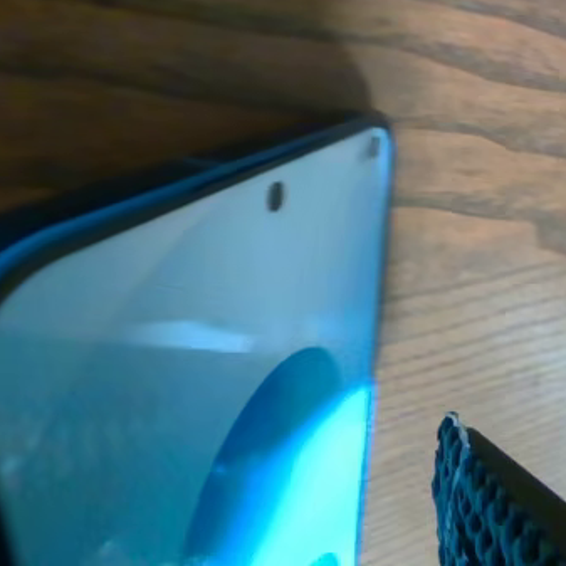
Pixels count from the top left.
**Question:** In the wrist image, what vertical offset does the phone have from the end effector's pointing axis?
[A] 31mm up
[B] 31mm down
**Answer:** A

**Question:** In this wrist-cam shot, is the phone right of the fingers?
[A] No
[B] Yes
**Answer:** A

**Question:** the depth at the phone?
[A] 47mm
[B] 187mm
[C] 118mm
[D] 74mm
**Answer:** D

